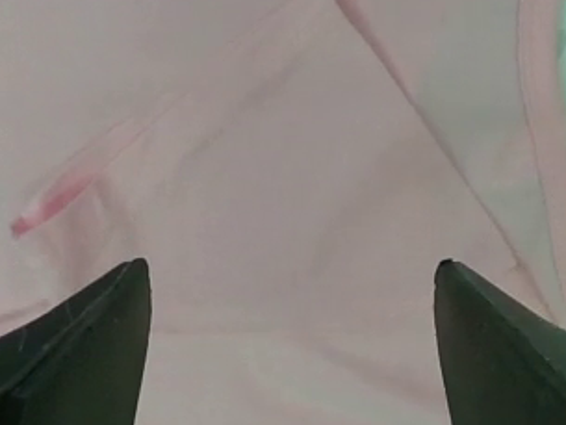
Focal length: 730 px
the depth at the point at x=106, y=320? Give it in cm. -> Around 11.5 centimetres.
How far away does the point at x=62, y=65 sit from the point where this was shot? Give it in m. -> Around 0.274 metres.
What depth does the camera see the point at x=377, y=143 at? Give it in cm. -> Around 27.2 centimetres.
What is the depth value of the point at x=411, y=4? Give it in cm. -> Around 25.4 centimetres.
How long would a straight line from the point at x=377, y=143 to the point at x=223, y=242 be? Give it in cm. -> I get 7.2 centimetres.
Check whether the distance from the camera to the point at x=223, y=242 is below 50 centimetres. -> yes
